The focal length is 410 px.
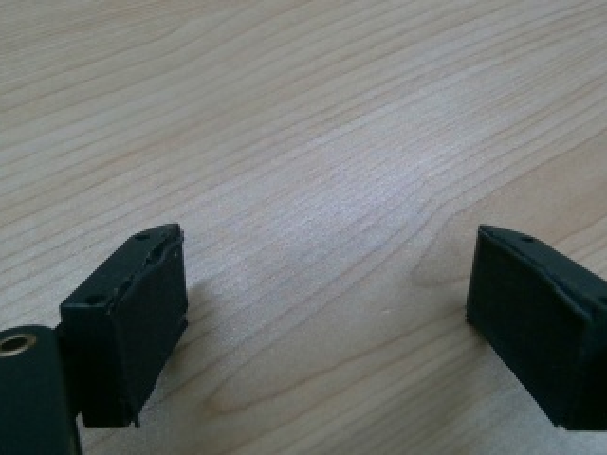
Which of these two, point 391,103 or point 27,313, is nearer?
point 27,313

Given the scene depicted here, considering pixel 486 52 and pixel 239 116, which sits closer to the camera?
pixel 239 116

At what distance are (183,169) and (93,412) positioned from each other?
0.076 meters

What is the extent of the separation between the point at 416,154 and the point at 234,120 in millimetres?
59

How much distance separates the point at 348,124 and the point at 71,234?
90mm

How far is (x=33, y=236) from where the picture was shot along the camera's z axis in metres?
0.111

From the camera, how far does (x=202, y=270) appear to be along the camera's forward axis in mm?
108

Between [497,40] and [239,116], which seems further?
[497,40]

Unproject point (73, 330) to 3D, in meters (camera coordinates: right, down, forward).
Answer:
(-0.035, 0.016, 0.060)

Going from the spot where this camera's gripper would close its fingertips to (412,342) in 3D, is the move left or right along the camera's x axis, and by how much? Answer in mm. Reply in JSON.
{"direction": "right", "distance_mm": 21}

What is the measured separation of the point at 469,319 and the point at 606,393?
0.129ft

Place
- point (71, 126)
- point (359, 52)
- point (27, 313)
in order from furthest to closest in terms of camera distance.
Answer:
1. point (359, 52)
2. point (71, 126)
3. point (27, 313)

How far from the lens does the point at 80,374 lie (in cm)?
6.2

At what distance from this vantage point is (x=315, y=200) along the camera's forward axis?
0.120 metres

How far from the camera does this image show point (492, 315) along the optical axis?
0.276 feet

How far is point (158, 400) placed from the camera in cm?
9.3

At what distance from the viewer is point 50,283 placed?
0.342ft

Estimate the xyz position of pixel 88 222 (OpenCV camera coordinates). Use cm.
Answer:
(-6.1, -0.1, 11.3)

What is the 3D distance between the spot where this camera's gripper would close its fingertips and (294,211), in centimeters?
1.5

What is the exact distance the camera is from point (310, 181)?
0.405ft

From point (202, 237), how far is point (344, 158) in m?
0.050

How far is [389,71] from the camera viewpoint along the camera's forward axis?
0.485ft

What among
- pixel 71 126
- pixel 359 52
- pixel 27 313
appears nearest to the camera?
pixel 27 313

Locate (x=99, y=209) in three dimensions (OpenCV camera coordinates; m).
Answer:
(-0.059, -0.005, 0.115)

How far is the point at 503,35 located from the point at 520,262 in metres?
0.123

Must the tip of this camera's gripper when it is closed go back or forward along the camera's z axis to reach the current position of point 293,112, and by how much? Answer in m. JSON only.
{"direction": "forward", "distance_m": 0.023}

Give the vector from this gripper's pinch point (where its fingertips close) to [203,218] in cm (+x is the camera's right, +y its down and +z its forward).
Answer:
(-3.4, -0.9, 0.3)
